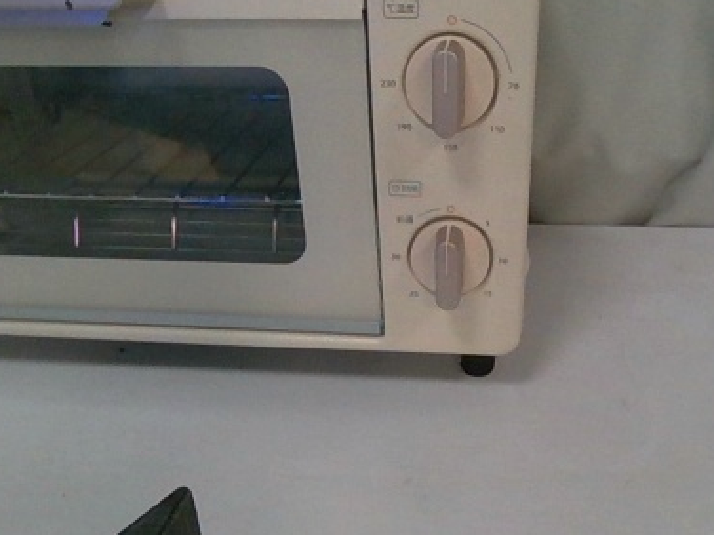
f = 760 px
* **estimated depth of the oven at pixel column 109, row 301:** 14.9 in
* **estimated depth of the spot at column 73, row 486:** 13.0 in
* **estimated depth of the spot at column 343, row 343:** 14.0 in
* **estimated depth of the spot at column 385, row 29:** 11.5 in
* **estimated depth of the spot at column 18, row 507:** 12.7 in
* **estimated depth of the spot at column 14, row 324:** 15.3 in
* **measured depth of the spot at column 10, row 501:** 12.8 in
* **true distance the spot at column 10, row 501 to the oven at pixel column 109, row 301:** 4.0 in
